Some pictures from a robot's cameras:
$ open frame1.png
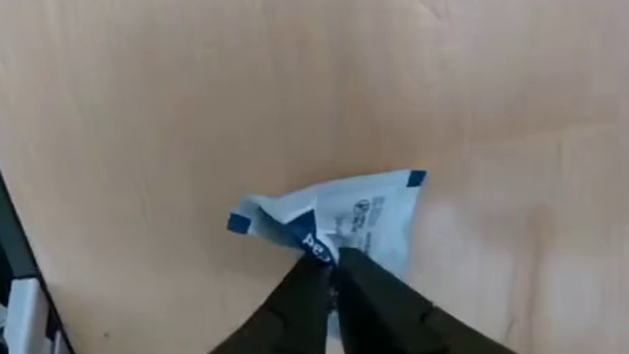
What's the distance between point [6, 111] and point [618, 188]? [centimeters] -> 11.4
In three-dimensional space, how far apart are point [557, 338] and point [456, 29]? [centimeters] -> 7.0
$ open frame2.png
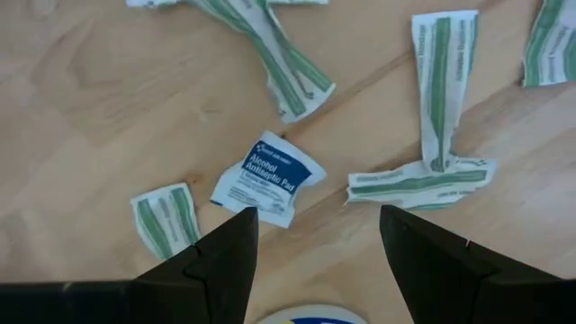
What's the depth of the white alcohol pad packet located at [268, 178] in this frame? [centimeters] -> 16.2
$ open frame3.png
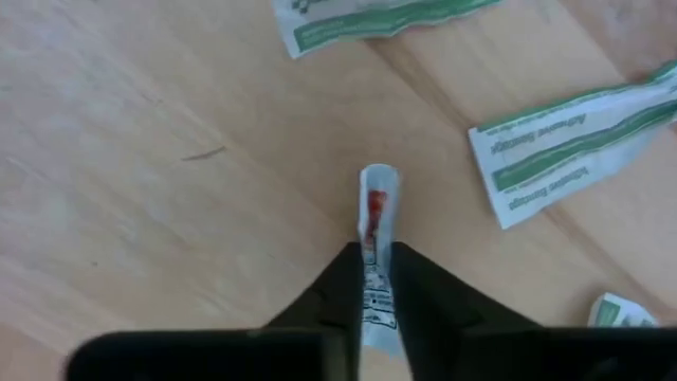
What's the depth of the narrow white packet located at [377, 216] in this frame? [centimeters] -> 10.8
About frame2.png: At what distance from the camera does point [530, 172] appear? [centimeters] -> 17.7
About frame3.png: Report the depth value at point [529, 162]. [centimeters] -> 10.7
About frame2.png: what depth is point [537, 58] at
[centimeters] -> 15.0
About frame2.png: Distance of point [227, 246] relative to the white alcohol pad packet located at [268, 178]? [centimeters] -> 8.9
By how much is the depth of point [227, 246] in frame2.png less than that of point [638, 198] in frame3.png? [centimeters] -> 4.2
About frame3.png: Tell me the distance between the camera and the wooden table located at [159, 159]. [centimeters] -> 10.0
